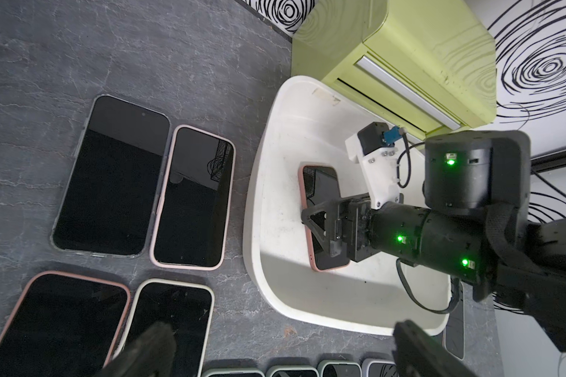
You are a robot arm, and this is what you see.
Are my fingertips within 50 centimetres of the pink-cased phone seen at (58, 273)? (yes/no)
Yes.
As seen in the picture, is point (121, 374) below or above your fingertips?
In the picture, point (121, 374) is below the fingertips.
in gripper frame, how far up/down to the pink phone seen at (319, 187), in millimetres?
Go 78 millimetres down.
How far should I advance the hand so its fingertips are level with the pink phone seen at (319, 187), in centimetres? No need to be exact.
28 centimetres or so.
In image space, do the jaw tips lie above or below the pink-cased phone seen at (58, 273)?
In the image, the jaw tips are below the pink-cased phone seen at (58, 273).
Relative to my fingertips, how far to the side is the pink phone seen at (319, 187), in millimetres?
From here, 59 millimetres to the right.
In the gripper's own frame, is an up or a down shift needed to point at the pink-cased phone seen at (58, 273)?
Move the gripper down.
